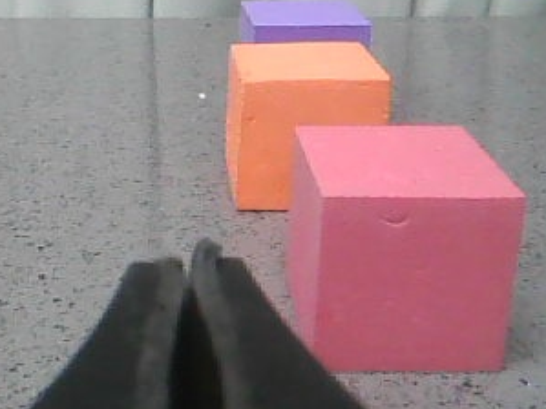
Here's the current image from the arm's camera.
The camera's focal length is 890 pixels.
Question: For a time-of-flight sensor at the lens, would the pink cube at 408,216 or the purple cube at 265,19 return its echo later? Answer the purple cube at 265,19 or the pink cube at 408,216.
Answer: The purple cube

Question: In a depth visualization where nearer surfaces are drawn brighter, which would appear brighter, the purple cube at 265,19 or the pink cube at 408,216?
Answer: The pink cube

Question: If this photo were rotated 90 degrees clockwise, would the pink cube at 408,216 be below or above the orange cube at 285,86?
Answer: Below

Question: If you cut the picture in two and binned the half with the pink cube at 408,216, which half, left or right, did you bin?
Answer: Right

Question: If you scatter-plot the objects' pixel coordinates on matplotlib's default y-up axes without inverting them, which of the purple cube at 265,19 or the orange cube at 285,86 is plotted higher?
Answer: The orange cube

